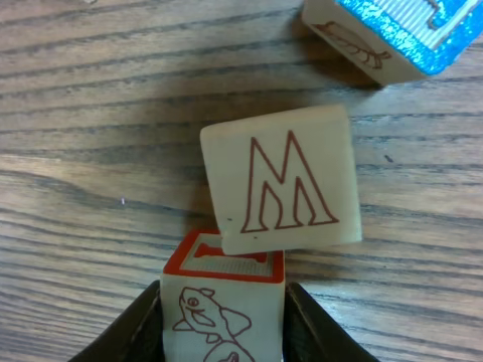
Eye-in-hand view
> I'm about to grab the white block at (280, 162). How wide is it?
3.0 centimetres.
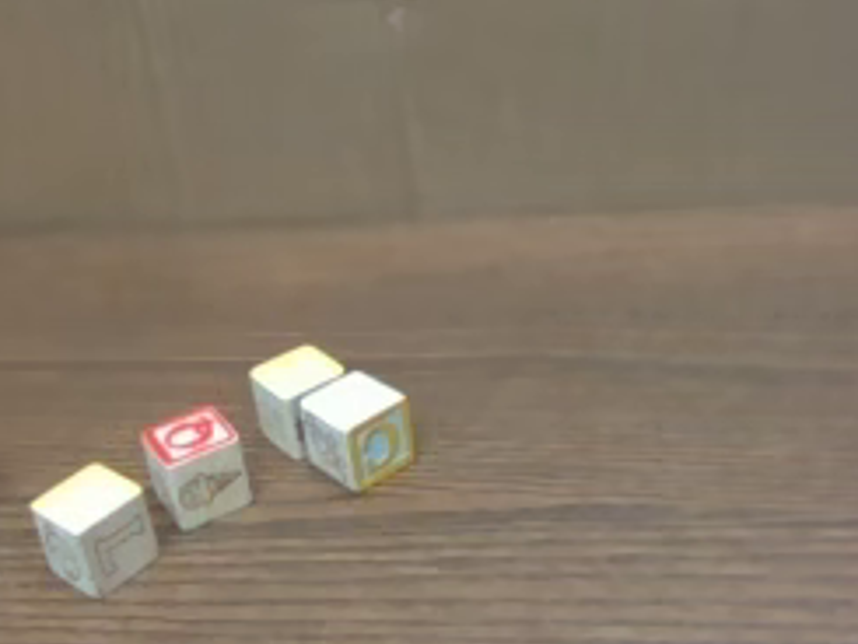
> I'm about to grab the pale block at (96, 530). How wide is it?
4.0 centimetres.
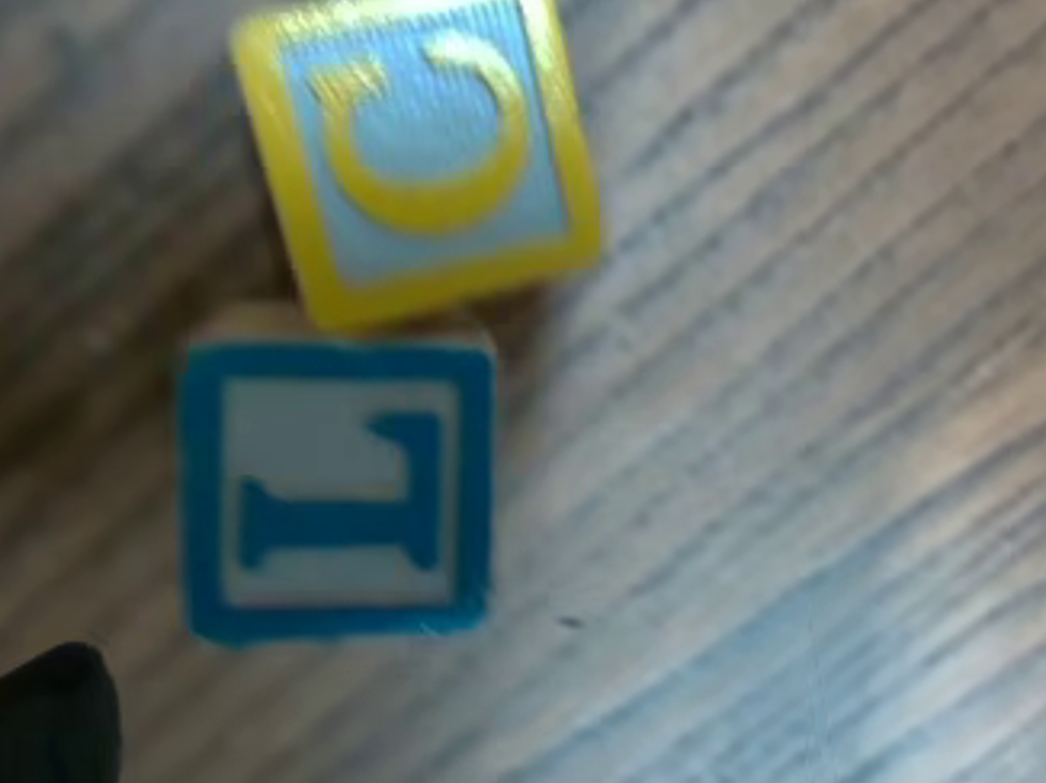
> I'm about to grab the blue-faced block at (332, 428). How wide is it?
2.9 centimetres.
